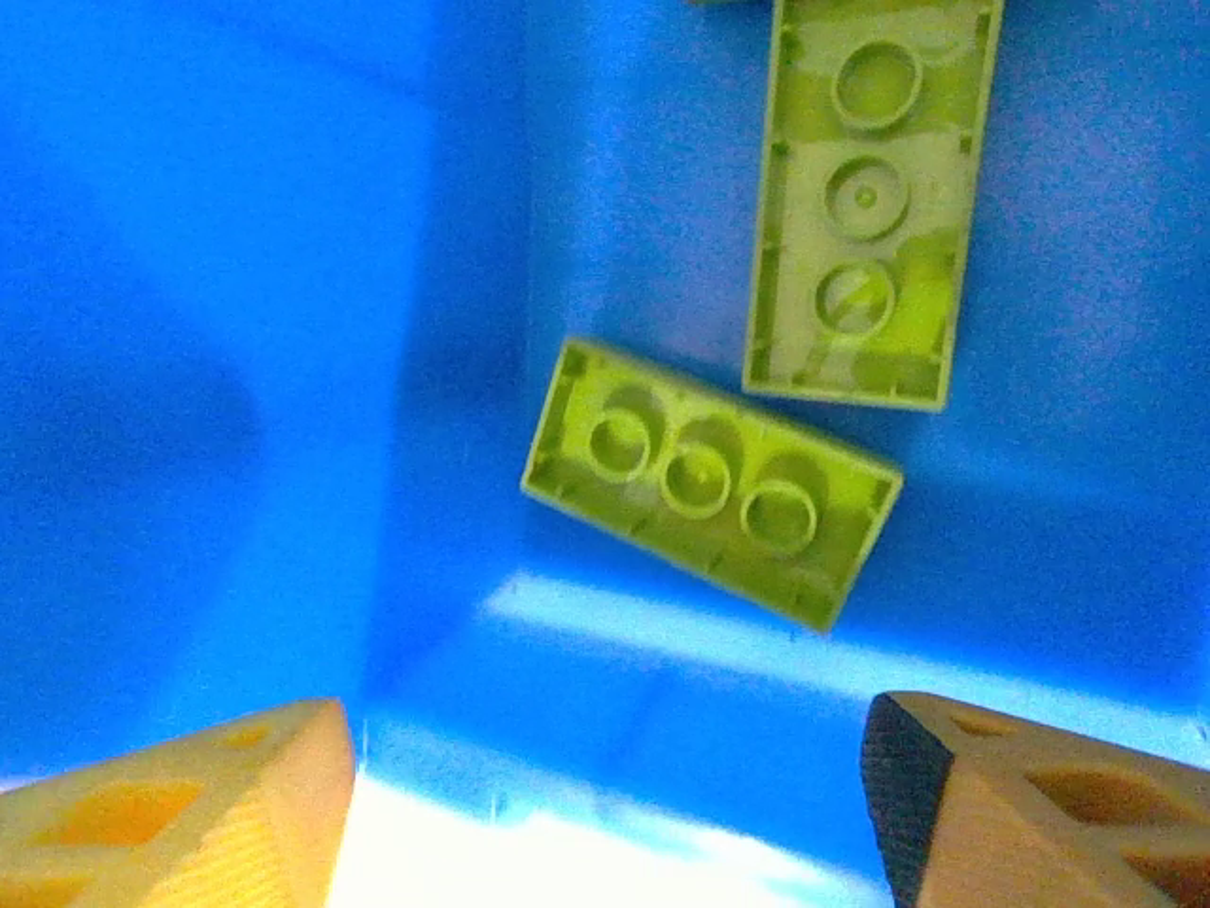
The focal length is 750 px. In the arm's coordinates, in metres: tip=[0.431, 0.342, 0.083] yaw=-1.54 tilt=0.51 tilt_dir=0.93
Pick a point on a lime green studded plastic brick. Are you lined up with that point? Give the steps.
Lime green studded plastic brick: pixel (762, 506)
Spot straight below the gripper: (728, 590)
Gap right in the image ≈ 0.009 m
Gap up in the image ≈ 0.019 m
Image right, in the arm's axes = (cos(yaw), sin(yaw)) = (cos(-1.54), sin(-1.54)) = (0.031, -1.000)
Image up, in the arm's axes = (-sin(yaw), cos(yaw)) = (1.000, 0.031)
Move = gap right × image right + gap up × image up = 0.009 × (0.031, -1.000) + 0.019 × (1.000, 0.031) = (0.019, -0.008) m
Target = tip + move = (0.431, 0.342) + (0.019, -0.008) = (0.450, 0.334) m
Length of the move = √(0.019² + (-0.008)²) = 0.021 m
Lined up (within 0.02 m)? 0.021 ≥ 0.02, so no
